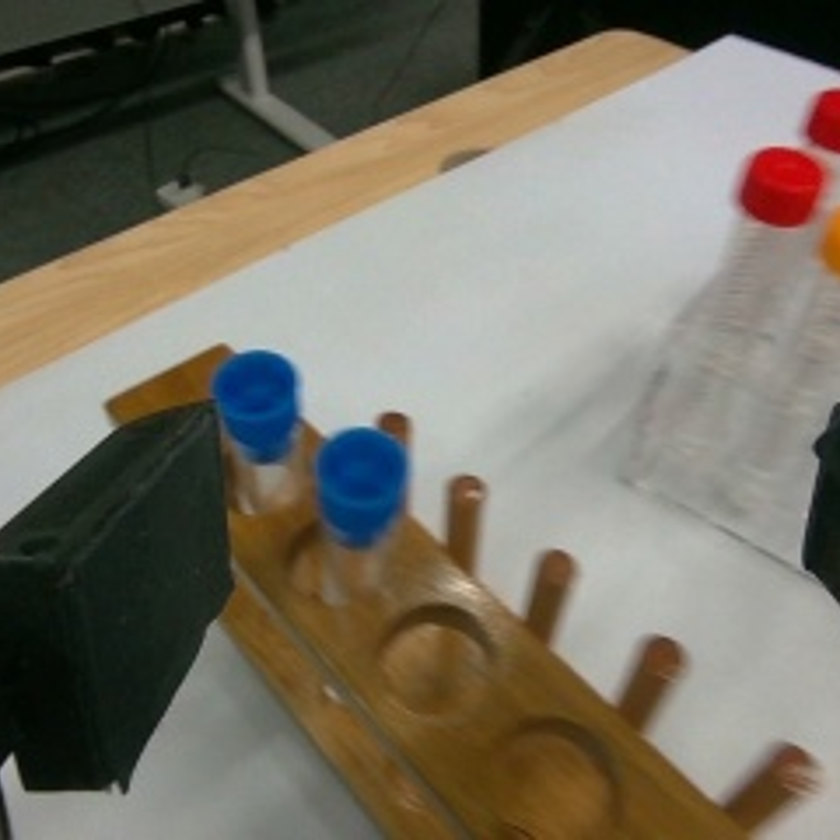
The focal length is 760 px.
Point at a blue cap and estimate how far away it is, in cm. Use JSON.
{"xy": [362, 456], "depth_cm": 13.3}
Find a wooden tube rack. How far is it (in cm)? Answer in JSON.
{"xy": [481, 747], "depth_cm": 13.5}
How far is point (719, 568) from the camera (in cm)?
25.9
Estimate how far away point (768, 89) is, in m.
0.504
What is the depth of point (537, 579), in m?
0.176
